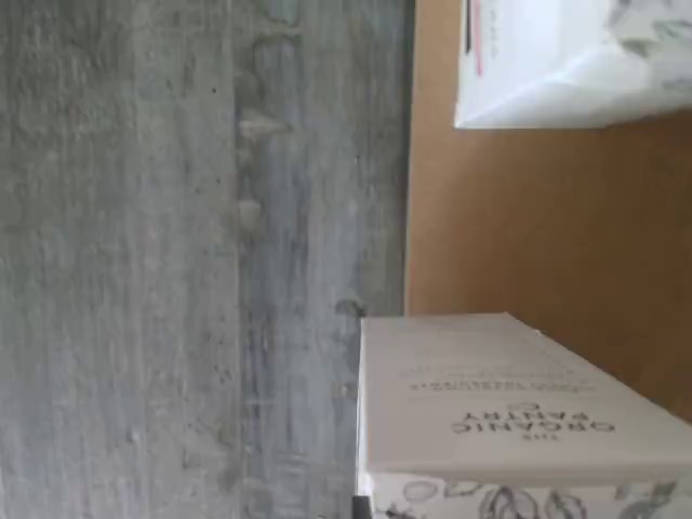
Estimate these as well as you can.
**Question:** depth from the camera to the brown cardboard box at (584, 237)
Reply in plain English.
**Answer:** 0.305 m or so.

